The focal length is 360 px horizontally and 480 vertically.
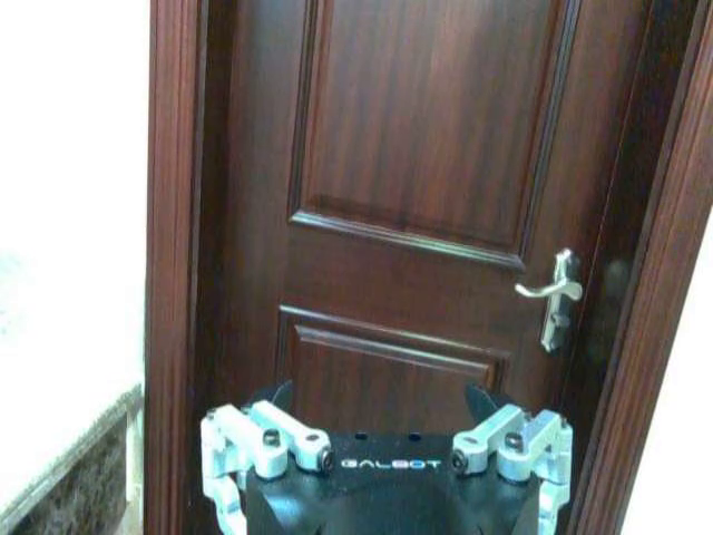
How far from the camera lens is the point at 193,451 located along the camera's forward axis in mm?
624

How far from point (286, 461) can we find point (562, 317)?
63.5cm

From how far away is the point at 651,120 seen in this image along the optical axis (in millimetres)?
545

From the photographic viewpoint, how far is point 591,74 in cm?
58.4

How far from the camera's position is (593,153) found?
23.76 inches

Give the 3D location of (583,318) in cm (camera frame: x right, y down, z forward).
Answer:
(39.1, 6.1, 63.3)

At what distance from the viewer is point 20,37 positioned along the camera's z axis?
50.0 centimetres

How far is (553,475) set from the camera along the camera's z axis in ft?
0.47

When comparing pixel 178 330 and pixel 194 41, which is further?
pixel 178 330

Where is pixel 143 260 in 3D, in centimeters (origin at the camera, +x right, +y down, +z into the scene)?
(-32.8, -1.3, 54.6)

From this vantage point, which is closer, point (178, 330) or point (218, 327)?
point (178, 330)

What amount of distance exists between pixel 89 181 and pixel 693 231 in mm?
882

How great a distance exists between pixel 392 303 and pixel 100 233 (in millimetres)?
470

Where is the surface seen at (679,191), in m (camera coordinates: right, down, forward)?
(0.456, -0.087, 0.516)

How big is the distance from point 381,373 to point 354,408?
0.241ft

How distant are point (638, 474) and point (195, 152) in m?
0.79

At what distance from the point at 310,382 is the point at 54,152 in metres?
0.48

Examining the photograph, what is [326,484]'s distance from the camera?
127mm

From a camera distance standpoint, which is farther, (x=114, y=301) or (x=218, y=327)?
(x=218, y=327)

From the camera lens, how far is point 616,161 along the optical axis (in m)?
0.60

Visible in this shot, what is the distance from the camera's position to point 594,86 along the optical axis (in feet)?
1.92
